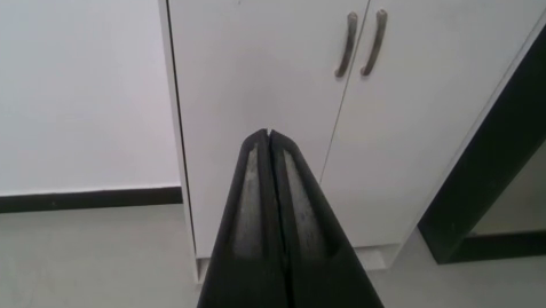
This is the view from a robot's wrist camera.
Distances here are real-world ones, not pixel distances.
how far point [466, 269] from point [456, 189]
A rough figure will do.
300 millimeters
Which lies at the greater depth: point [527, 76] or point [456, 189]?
point [456, 189]
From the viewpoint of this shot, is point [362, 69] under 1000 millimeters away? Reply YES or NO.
YES
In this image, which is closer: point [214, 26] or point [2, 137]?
point [214, 26]
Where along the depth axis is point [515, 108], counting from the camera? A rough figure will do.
889 millimeters
